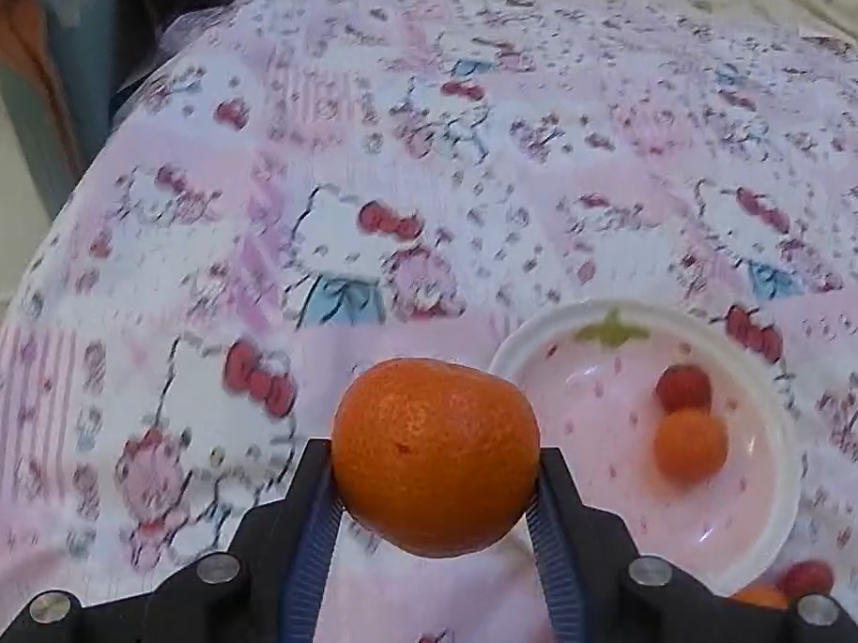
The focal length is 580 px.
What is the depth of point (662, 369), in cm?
35.2
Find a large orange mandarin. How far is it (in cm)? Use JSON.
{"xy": [436, 447], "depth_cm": 10.3}
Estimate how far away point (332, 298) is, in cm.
33.8
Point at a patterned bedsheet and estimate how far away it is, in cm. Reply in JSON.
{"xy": [346, 179], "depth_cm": 42.5}
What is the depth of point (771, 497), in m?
0.282
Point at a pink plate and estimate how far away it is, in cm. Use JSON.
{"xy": [587, 361], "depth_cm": 35.1}
